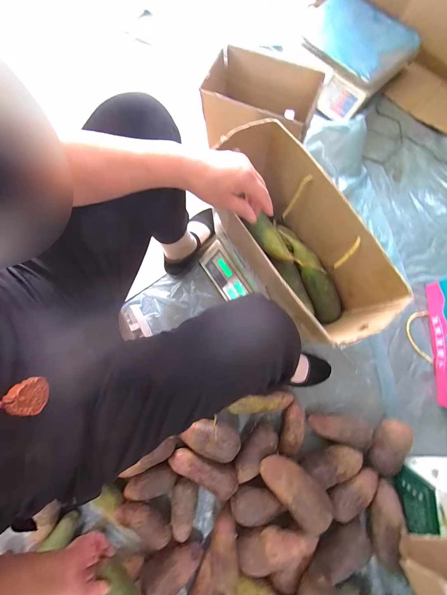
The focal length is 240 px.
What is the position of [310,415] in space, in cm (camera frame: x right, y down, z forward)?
(23.1, 31.3, 63.2)

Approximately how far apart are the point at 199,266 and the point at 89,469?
54.4 cm

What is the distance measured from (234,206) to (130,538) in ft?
2.673

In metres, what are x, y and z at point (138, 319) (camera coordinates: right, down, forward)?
(-0.247, 0.063, 0.689)

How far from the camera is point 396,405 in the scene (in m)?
0.640

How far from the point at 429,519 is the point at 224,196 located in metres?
0.771

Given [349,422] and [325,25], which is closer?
[349,422]

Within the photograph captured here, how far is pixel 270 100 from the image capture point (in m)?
0.624

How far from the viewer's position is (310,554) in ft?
1.731

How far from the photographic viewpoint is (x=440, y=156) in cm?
79.6

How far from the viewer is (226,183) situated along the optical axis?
29.1 centimetres

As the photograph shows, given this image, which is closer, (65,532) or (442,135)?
(65,532)

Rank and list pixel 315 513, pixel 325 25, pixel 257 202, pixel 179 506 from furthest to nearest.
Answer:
pixel 325 25, pixel 179 506, pixel 315 513, pixel 257 202

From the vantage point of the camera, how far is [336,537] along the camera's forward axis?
1.825ft

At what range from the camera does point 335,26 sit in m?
0.798

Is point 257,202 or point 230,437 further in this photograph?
point 230,437

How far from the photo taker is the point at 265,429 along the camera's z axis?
1.961ft

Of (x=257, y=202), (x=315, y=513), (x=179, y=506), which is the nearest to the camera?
(x=257, y=202)

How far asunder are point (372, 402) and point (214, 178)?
27.18 inches

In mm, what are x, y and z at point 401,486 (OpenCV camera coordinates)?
(435, 462, 582)

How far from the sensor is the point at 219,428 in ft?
1.949

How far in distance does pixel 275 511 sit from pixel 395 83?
4.464 ft

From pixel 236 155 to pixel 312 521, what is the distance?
2.245ft
